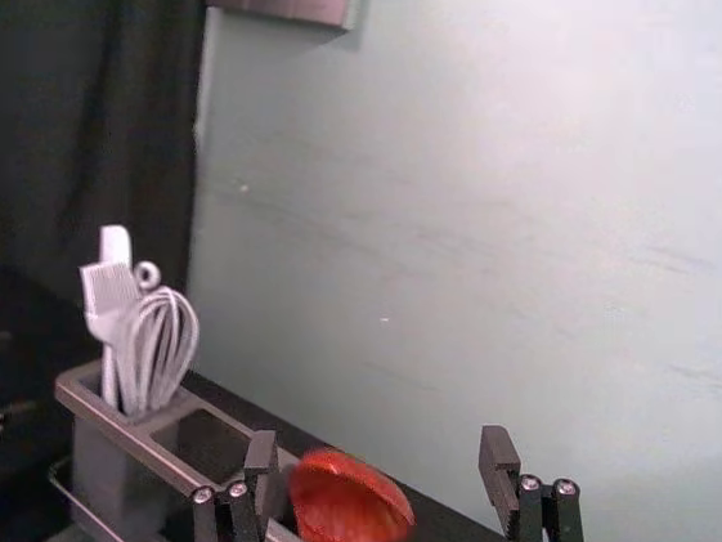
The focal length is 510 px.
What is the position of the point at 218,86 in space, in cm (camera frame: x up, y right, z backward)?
(33.0, -25.6, -88.8)

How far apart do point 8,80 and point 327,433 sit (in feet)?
2.557

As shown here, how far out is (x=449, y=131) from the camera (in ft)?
2.452

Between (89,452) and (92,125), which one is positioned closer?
(89,452)

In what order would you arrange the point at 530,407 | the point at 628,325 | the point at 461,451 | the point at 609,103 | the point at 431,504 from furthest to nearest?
the point at 461,451, the point at 530,407, the point at 628,325, the point at 609,103, the point at 431,504

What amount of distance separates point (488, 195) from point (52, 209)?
0.702 m

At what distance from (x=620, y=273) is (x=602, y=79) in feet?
0.849

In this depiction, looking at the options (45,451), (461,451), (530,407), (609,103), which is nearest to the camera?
(45,451)

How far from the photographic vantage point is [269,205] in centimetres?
90.1

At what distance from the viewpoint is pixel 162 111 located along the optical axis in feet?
2.843

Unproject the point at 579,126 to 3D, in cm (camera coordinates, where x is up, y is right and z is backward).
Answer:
(19.3, 29.1, -67.8)

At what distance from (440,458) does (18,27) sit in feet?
3.050

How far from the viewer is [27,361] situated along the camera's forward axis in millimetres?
596

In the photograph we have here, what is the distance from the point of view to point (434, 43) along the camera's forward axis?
72.6 centimetres

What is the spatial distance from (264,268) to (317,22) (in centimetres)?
43.1

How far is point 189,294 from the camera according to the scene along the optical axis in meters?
1.029

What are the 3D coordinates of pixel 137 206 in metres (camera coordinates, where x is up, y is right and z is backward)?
(0.118, -0.410, -0.909)

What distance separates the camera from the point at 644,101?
64.2 centimetres

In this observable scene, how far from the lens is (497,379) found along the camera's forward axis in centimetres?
80.8

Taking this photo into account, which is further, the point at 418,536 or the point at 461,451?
the point at 461,451

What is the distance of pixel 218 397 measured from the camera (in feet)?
2.147

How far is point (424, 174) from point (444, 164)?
35 millimetres

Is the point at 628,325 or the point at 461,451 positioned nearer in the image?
the point at 628,325
